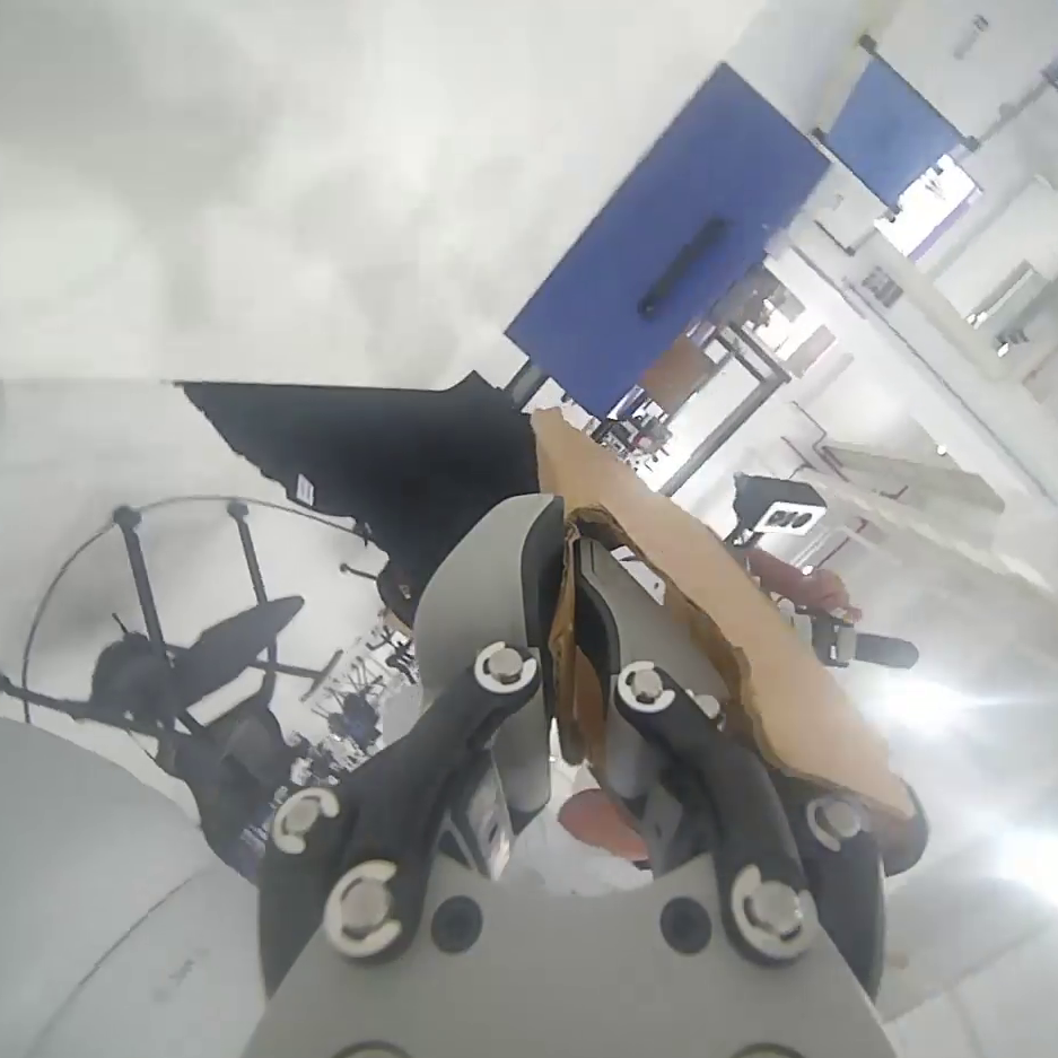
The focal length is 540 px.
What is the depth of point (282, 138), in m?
0.22
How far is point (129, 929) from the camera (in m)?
0.31
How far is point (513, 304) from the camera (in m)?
0.58
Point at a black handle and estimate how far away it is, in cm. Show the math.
Position in the image: (713, 229)
Endpoints: (639, 314), (723, 218)
Apparent size = √((723 − 639)² + (314 − 218)²) = 128 px
Real size ≈ 14.1 cm
Depth = focal length × real size ÷ apparent size = 540 × 14.1 ÷ 128 = 59.5 cm
